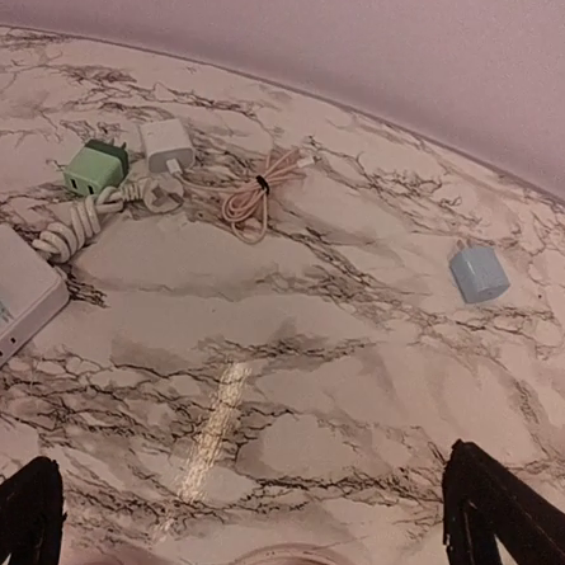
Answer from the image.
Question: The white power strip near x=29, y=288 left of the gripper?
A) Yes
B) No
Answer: A)

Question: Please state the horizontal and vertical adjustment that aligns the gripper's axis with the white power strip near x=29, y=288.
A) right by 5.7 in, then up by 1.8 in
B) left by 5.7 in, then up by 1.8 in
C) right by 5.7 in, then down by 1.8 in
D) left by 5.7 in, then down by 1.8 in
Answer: D)

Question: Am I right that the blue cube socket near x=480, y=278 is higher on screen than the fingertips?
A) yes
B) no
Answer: A)

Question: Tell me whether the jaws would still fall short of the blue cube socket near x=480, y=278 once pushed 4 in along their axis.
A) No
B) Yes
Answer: B)

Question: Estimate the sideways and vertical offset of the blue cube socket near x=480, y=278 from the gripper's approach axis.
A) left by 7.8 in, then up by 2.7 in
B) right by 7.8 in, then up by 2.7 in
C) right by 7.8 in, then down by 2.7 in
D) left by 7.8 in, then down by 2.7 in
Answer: C)

